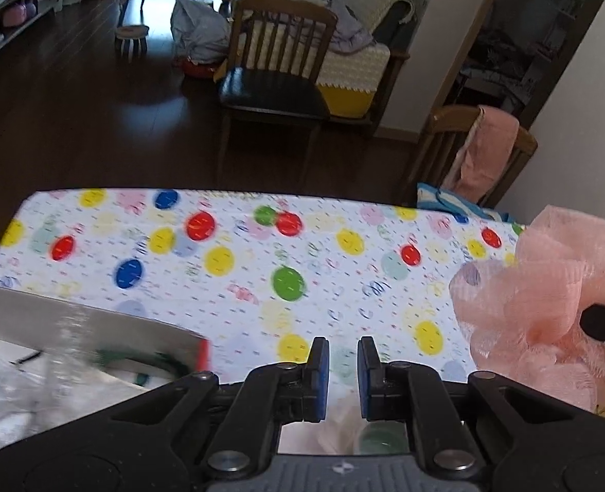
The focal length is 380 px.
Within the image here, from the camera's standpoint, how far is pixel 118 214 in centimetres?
49.6

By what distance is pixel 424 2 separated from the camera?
164.6cm

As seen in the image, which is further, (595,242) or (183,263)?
(183,263)

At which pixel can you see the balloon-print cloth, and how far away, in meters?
(242, 241), 0.516 meters

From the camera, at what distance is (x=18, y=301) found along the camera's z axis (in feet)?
0.923

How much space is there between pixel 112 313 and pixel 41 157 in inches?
69.42

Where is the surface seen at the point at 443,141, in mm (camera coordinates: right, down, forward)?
(412, -313, 1061)

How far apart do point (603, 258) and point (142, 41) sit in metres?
3.129

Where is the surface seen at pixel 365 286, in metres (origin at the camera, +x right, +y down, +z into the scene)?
(0.084, 0.053, 0.510)

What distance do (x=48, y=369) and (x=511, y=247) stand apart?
2.349ft

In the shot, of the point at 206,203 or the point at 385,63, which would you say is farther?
the point at 385,63

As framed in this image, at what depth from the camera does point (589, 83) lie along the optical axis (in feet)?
2.709

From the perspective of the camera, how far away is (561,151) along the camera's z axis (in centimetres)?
96.3

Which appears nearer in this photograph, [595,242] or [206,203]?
[595,242]

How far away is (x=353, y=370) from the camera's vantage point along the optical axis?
1.389 ft

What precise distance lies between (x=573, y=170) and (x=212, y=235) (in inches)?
40.36

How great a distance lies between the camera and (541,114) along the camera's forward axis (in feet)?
3.362

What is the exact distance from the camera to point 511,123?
994mm
